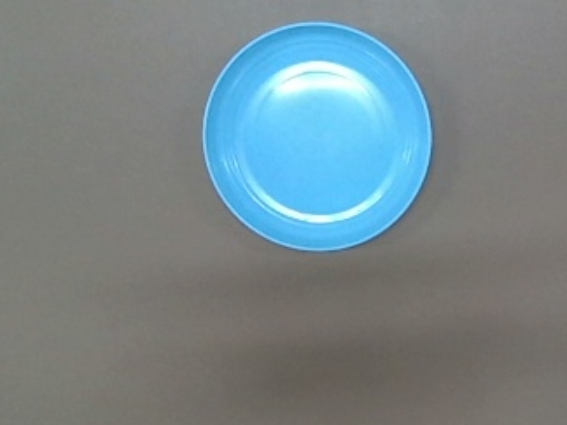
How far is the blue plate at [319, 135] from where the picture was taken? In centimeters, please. That's 60.5 cm.
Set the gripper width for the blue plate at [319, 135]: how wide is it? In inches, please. My estimate is 7.8 in.
